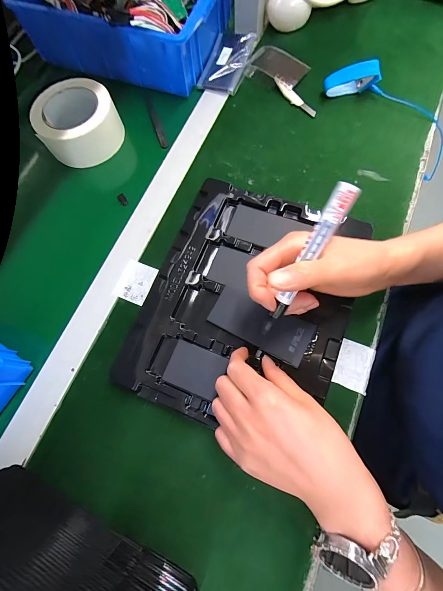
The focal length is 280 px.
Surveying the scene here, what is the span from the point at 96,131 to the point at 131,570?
477 millimetres

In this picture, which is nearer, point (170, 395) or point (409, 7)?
point (170, 395)

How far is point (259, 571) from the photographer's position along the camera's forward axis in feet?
0.79

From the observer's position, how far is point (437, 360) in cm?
24.0

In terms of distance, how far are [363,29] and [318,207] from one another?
359 millimetres

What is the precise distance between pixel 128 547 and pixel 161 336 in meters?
0.19

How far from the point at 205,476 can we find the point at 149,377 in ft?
0.38

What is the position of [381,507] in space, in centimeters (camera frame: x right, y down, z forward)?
(11.7, 15.5, 20.6)

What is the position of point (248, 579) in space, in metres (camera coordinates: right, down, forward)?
(0.023, 0.246, 0.242)

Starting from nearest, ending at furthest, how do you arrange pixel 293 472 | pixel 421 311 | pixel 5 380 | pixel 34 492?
pixel 293 472, pixel 34 492, pixel 5 380, pixel 421 311

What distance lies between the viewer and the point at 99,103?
15.09 inches

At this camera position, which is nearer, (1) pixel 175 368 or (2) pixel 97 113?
(1) pixel 175 368

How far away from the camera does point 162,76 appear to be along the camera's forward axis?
413 millimetres

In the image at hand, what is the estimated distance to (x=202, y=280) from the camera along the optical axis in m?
0.33

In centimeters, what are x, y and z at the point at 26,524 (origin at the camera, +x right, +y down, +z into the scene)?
(-15.2, 17.8, 21.8)

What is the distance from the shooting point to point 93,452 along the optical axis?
0.29 m

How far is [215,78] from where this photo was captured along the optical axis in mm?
428

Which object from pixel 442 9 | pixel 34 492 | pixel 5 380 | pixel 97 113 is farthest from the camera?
pixel 442 9

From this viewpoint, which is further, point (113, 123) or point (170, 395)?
point (113, 123)

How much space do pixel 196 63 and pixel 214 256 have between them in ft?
1.05

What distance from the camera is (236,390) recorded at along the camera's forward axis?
24.7cm

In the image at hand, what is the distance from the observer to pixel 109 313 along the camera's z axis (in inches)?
13.36

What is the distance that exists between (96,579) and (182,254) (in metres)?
0.29
